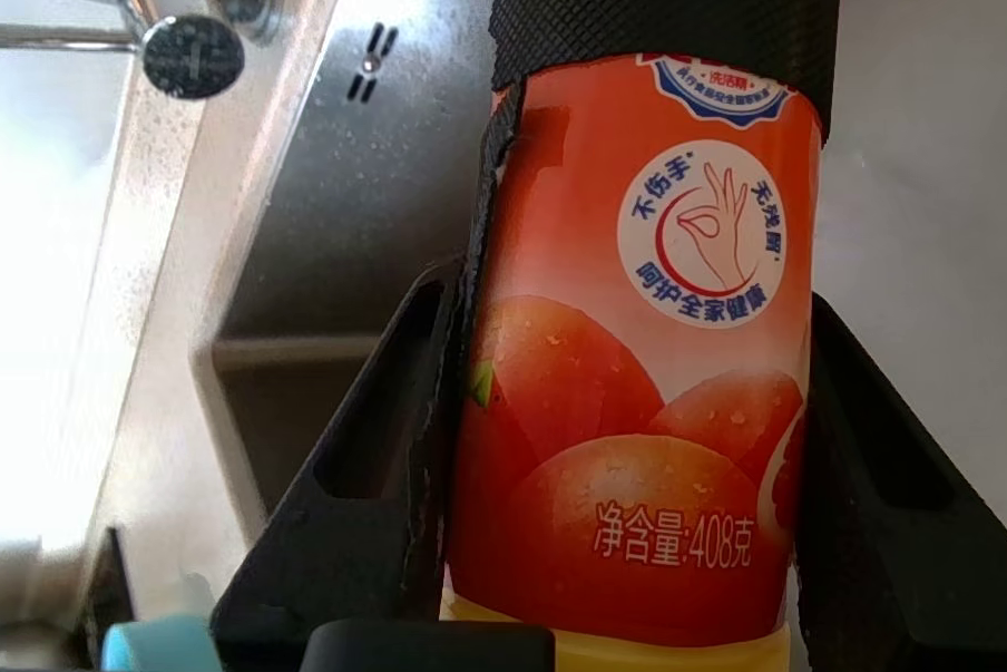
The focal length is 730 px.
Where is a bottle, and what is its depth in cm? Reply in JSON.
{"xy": [637, 378], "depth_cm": 9.2}
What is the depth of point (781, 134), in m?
0.101
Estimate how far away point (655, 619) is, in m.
0.090
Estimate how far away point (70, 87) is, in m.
0.419
